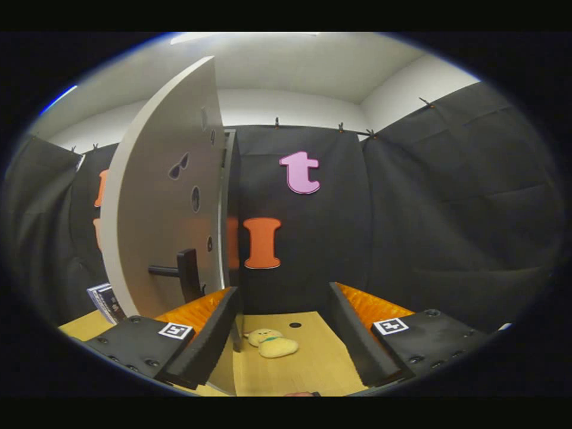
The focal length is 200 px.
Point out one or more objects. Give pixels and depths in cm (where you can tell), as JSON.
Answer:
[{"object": "small yellow plush toy", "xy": [271, 343], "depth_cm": 60.0}, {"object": "white cabinet door", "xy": [158, 196], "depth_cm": 15.9}, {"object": "dark handle", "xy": [182, 273]}, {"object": "wooden table", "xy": [313, 358], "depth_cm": 54.5}]

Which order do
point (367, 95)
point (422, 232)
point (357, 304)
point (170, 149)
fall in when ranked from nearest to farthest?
point (357, 304) < point (170, 149) < point (422, 232) < point (367, 95)

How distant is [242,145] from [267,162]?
0.200 meters

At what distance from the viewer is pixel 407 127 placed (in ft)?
2.951

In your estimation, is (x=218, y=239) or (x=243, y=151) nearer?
(x=218, y=239)

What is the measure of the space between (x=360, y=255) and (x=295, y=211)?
461mm

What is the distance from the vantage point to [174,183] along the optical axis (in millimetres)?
199

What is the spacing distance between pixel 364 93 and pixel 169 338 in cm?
321.8

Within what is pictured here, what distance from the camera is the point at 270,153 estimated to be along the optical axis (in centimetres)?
104.5

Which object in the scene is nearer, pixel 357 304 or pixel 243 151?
pixel 357 304

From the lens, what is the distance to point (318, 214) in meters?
1.016

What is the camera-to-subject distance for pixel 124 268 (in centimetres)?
9.4

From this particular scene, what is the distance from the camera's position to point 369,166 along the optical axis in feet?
3.901

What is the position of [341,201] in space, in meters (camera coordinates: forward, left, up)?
(1.054, -0.310, 0.083)

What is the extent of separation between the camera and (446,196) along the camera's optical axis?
669mm

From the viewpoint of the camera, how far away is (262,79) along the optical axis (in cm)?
185.6

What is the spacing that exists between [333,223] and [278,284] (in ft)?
1.541

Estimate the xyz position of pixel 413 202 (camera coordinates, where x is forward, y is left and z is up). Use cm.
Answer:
(85.7, -66.2, 8.0)
